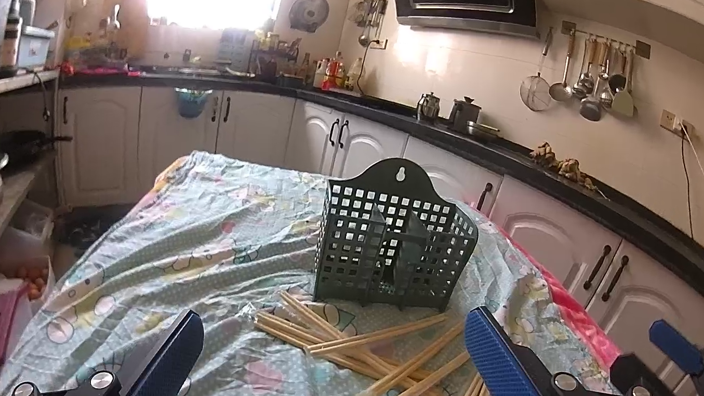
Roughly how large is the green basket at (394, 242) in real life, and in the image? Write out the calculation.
Physical size: about 17.5 cm
Edges: (391, 303), (405, 159)
Apparent size = sqrt((405 - 391)^2 + (303 - 159)^2) = 145 px
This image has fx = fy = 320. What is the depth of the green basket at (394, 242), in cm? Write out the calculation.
Depth = focal length * physical size / apparent size = 320 * 17.5 / 145 = 38.6 cm
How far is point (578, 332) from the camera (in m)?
0.387
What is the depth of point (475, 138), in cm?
113.5
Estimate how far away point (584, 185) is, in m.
0.888
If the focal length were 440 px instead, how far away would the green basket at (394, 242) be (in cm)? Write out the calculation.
Depth = focal length * physical size / apparent size = 440 * 17.5 / 145 = 53.1 cm
